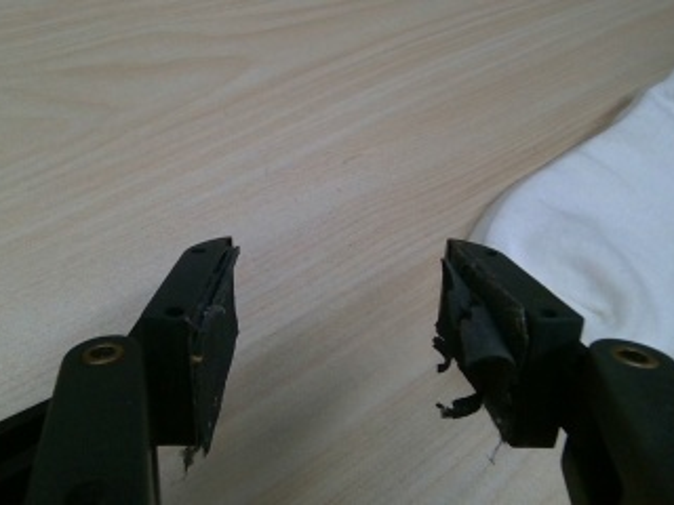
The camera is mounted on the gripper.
<question>The sock at (637, 221) from the spot at pixel (338, 384), distance, in cm? Answer in a sentence.</question>
<answer>It comes to 13.1 centimetres.</answer>
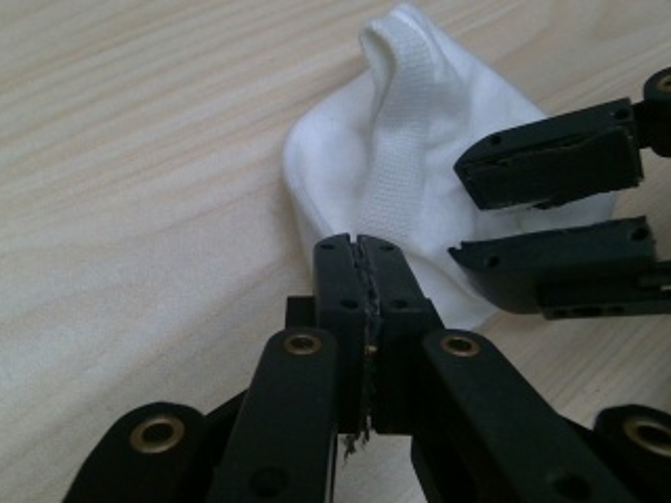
<question>The spot at pixel (433, 51) from the spot at pixel (32, 472), distance, in cm? Answer in a sentence.</question>
<answer>It comes to 13.5 centimetres.</answer>
